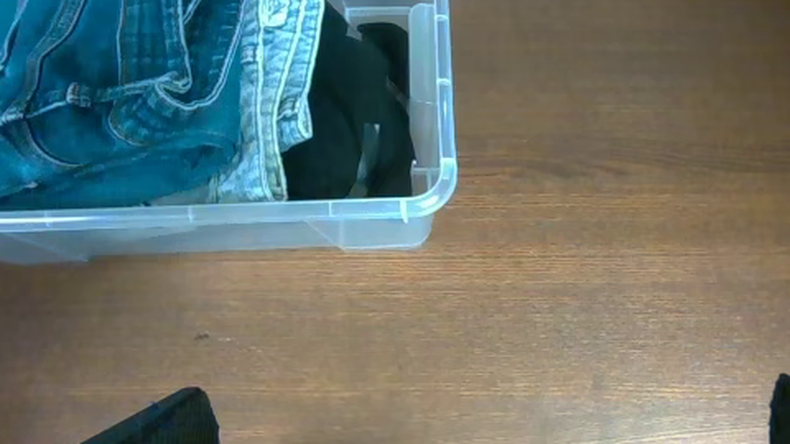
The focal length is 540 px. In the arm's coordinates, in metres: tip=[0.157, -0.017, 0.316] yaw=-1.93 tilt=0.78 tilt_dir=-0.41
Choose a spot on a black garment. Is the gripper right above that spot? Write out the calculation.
Black garment: pixel (354, 160)
Where the gripper would land: (445, 417)
Error right in the image ≈ -0.070 m
Error up in the image ≈ 0.172 m
Image right, in the arm's axes = (cos(yaw), sin(yaw)) = (cos(-1.93), sin(-1.93)) = (-0.352, -0.936)
Image up, in the arm's axes = (-sin(yaw), cos(yaw)) = (0.936, -0.352)
Move = error right · image right + error up · image up = -0.070 · (-0.352, -0.936) + 0.172 · (0.936, -0.352) = (0.186, 0.005) m
Target = tip + move = (0.157, -0.017) + (0.186, 0.005) = (0.343, -0.012) m
Distance to move = √(0.186² + 0.005²) = 0.186 m
Lined up (within 0.02 m)? 0.186 ≥ 0.02, so no
